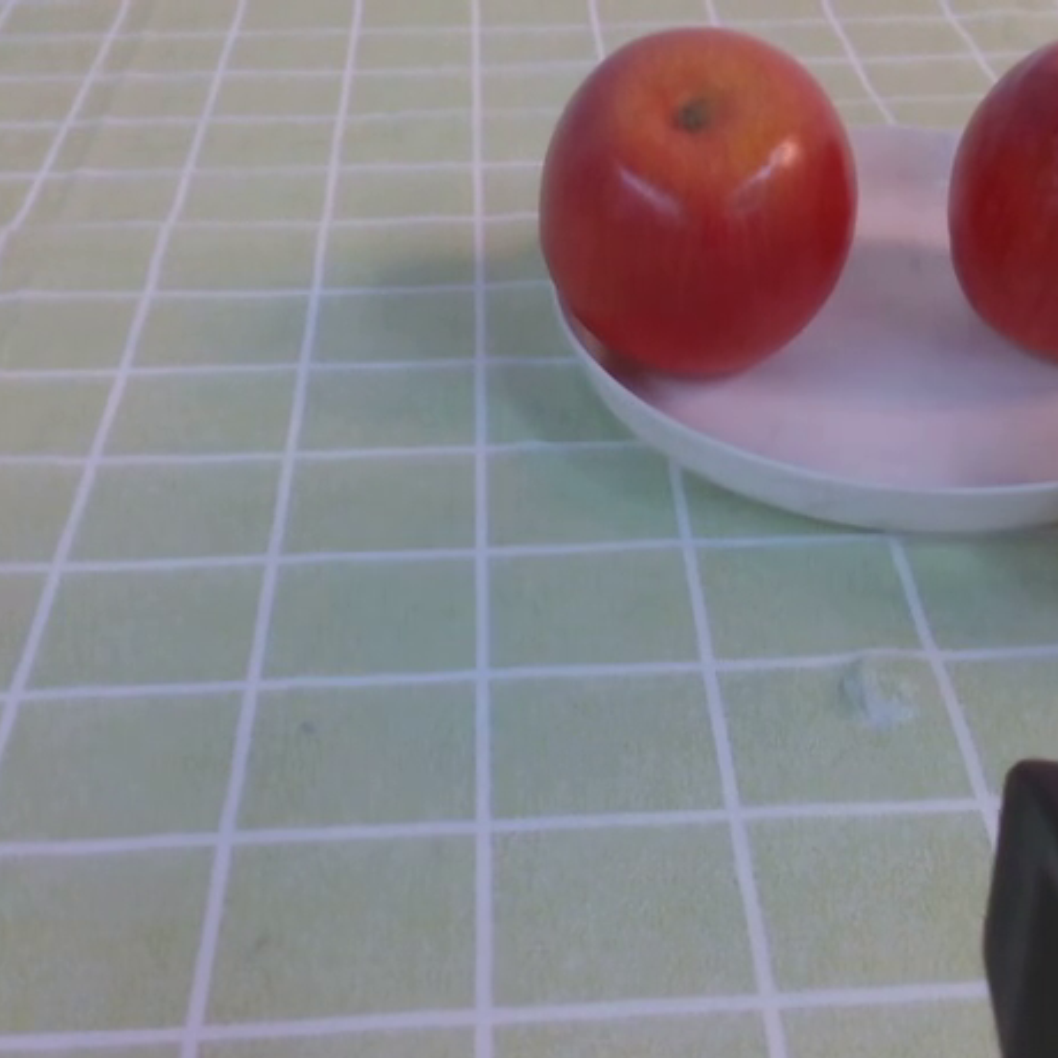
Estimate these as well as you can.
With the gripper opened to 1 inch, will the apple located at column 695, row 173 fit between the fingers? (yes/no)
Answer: no
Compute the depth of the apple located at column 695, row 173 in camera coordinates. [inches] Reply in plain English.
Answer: It's about 12.5 inches away.
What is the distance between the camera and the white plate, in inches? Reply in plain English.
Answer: About 14.0 inches.
